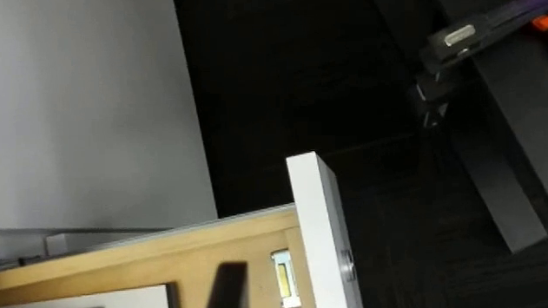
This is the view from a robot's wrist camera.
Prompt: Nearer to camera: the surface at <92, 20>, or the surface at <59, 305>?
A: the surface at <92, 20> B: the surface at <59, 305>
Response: B

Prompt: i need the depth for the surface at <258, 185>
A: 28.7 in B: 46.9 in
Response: B

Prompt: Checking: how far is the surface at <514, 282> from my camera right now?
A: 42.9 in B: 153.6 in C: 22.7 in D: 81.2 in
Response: A

